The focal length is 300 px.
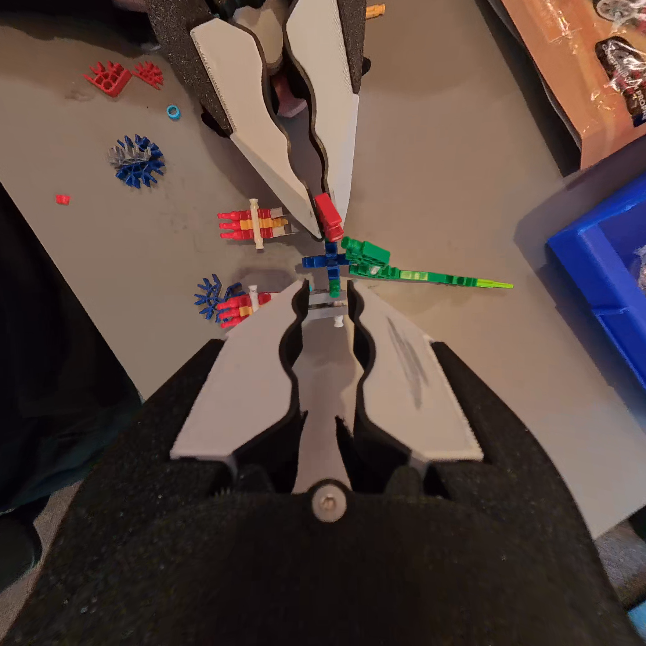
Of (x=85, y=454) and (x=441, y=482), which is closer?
(x=441, y=482)

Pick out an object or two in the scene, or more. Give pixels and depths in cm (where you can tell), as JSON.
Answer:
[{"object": "cyan ring", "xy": [173, 111]}, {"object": "green connector chain", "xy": [417, 276]}, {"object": "blue-grey connector", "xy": [137, 162], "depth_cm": 22.2}, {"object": "blue hub", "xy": [328, 261], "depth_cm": 17.7}, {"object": "cardboard box", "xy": [551, 38], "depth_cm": 20.5}]

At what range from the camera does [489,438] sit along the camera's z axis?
0.067 m

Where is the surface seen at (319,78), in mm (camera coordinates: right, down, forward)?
(-2, -113, 133)

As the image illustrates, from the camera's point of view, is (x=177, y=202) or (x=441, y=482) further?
(x=177, y=202)

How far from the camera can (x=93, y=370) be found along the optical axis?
0.323 metres

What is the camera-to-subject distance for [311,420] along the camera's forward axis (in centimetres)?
24.0

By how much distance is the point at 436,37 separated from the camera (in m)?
0.228

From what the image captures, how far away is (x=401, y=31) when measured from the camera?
228 millimetres

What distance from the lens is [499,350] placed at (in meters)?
0.238

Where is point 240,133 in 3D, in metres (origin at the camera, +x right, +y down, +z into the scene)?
(-0.039, -0.090, 0.137)

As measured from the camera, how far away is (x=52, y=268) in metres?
0.292

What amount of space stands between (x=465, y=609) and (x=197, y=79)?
7.37 inches

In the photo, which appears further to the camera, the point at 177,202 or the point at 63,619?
the point at 177,202

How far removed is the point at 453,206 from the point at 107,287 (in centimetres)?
28.1

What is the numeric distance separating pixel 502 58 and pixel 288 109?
0.612 ft

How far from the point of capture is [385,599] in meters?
0.042

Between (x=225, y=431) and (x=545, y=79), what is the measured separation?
0.313 metres
